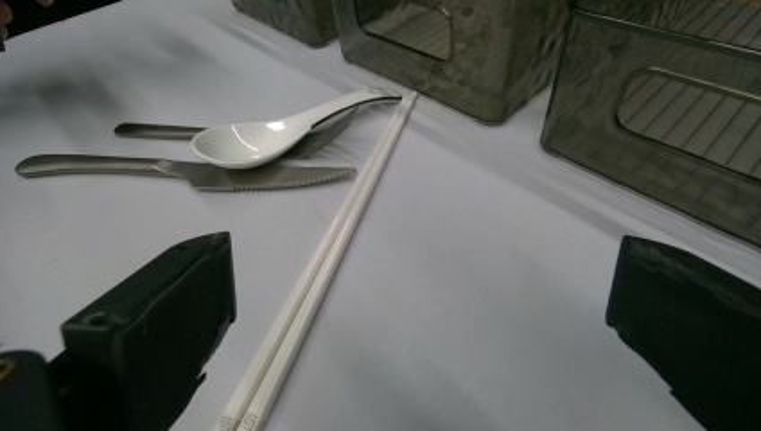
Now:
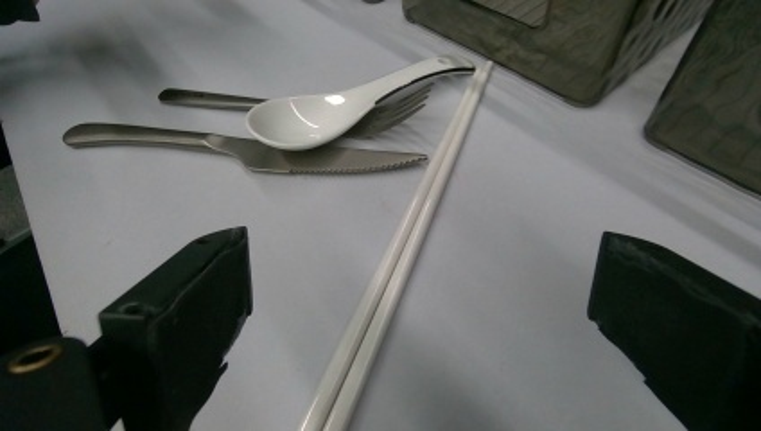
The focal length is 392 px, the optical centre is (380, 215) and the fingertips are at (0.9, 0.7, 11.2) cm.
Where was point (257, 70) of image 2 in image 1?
[210, 104]
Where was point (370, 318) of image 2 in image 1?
[298, 309]
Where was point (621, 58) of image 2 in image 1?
[516, 84]
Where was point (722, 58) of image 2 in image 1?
[581, 78]
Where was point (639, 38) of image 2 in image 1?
[529, 67]
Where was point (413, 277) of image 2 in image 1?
[339, 273]
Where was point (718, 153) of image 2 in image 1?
[598, 157]
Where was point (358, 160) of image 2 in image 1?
[295, 176]
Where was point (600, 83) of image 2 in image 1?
[502, 105]
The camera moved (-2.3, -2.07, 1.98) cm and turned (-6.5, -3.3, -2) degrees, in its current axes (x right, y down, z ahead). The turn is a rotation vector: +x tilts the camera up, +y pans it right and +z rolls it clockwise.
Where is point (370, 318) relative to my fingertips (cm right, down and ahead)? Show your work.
Match in image 1: (298, 309)
Lens distortion: small
With the camera's turn undone = (298, 309) rotated by (6.5, 3.3, 2) degrees = (320, 260)
Disparity in y = 260 - 318 = -58 px
Pixels from centre = 260 - 215 = 45 px
Depth = (focal length * move down - pixels from centre * move ahead) / disparity = (392 * (-2.07) - 45 * 1.98) / (-58) = (-811.44 - 89.1) / (-58) = -900.54 / (-58) = 15.5 cm
Right of the camera = (x - centre x) * depth / focal length = (370 - 380) * 15.5 / 392 = -0.4 cm
Down from the camera = (y - centre y) * depth / focal length = (318 - 215) * 15.5 / 392 = 4.1 cm
Offset = (right, down, depth) - fingertips = (-0.4, 4.1, 15.5) - (0.9, 0.7, 11.2) = (-1.3, 3.4, 4.3) cm
If I closed now, would that point be between the fingertips? no
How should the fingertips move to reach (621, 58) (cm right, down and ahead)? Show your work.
Match in image 1: (516, 84)
Lens distortion: small
With the camera's turn undone = (516, 84) rotated by (6.5, 3.3, 2) degrees = (555, 34)
Disparity in x = 555 - 621 = -66 px
Pixels from centre = 555 - 380 = 175 px
Depth = (focal length * move right - pixels from centre * move ahead) / disparity = (392 * (-2.3) - 175 * 1.98) / (-66) = (-901.6 - 346.5) / (-66) = -1248.1 / (-66) = 18.9 cm
Right of the camera ≈ 11.8 cm
Down from the camera ≈ -7.7 cm
Offset = (right, down, depth) - fingertips = (11.8, -7.7, 18.9) - (0.9, 0.7, 11.2) = (10.9, -8.4, 7.7) cm
If I closed now, would that point be between the fingertips? no
